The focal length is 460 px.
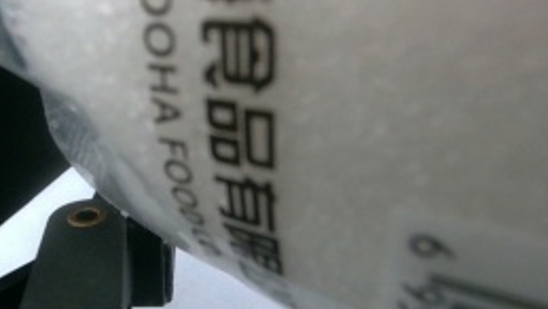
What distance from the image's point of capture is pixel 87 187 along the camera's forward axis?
0.37 meters

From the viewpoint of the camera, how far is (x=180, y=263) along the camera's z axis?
28.6 cm

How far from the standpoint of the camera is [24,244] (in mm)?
352

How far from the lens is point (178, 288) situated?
0.28 metres

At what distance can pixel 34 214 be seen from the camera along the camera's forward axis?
1.223 feet

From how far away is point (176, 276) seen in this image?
0.921 ft

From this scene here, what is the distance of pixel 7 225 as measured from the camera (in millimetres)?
377
